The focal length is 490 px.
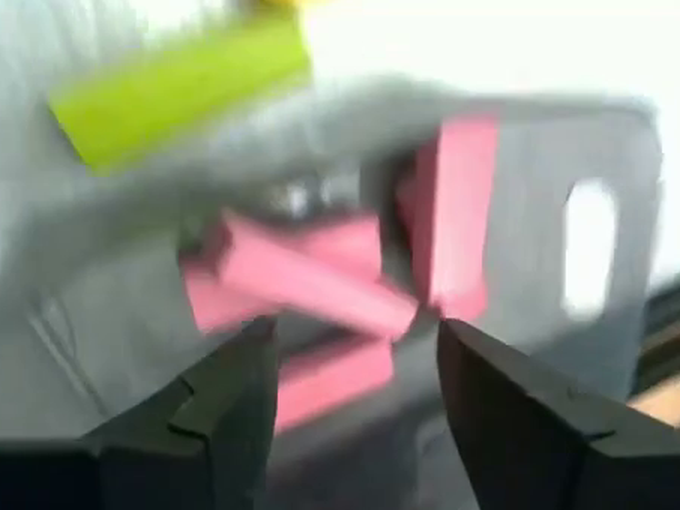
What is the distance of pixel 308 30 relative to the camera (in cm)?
16.8

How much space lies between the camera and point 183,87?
0.144 m

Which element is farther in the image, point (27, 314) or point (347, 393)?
point (347, 393)

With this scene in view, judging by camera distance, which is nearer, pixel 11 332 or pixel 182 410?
pixel 182 410

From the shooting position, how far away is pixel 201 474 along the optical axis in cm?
5.7

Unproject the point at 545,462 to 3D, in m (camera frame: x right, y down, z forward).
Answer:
(0.029, 0.029, 0.069)

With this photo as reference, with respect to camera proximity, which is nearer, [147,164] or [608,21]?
[147,164]

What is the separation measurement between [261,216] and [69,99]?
77 millimetres

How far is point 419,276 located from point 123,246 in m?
0.115

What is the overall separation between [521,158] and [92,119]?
0.184m

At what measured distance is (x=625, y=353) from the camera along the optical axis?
1.082 ft

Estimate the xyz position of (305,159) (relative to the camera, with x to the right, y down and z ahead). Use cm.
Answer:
(-1.3, -3.6, 18.6)

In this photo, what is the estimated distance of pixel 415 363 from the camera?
260mm

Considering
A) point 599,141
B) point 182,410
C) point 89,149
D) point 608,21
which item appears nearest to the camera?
point 182,410

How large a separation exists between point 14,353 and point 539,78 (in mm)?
240

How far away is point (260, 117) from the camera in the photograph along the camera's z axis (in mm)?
172

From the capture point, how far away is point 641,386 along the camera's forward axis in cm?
34.8

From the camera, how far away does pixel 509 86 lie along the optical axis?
0.213 m

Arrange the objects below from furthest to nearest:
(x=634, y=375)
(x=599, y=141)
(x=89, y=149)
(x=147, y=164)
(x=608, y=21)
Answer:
(x=634, y=375) → (x=599, y=141) → (x=608, y=21) → (x=147, y=164) → (x=89, y=149)

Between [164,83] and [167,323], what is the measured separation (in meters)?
0.093

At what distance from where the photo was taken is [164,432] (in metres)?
0.057

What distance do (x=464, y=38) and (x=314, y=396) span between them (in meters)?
0.162

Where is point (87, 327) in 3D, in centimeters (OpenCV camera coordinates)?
(-9.4, 2.7, 17.6)
